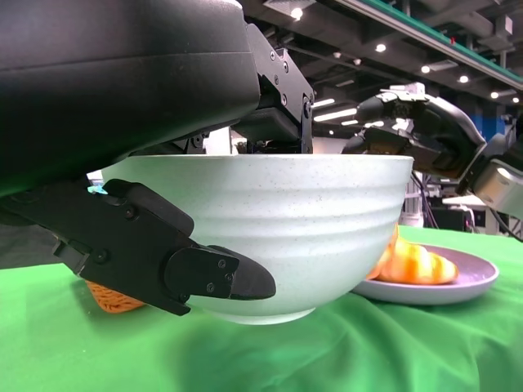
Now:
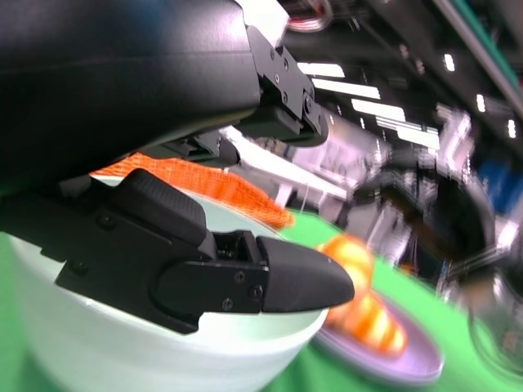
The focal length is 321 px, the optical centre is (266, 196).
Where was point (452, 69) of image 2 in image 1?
[383, 51]
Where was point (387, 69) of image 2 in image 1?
[331, 76]
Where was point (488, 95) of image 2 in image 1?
[430, 62]
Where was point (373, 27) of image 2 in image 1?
[303, 48]
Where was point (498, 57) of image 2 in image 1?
[421, 26]
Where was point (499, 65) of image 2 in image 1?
[425, 32]
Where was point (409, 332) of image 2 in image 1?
[455, 260]
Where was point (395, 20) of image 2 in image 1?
[319, 33]
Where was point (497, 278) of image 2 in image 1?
[495, 161]
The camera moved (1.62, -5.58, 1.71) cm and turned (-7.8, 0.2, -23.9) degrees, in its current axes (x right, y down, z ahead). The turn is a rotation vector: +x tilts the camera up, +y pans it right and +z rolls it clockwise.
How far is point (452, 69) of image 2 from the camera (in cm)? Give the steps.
In image 1: (383, 51)
Lens distortion: small
Corrected for the turn = (383, 51) rotated by (7.8, -0.2, 23.9) degrees = (450, 62)
Disparity in y = 62 - 69 = -7 px, too small to triangulate
Depth ≈ 473.6 cm
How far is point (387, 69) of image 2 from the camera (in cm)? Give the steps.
In image 1: (331, 76)
Lens distortion: small
Corrected for the turn = (331, 76) rotated by (7.8, -0.2, 23.9) degrees = (388, 64)
Disparity in y = 64 - 69 = -5 px, too small to triangulate
Depth ≈ 553.7 cm
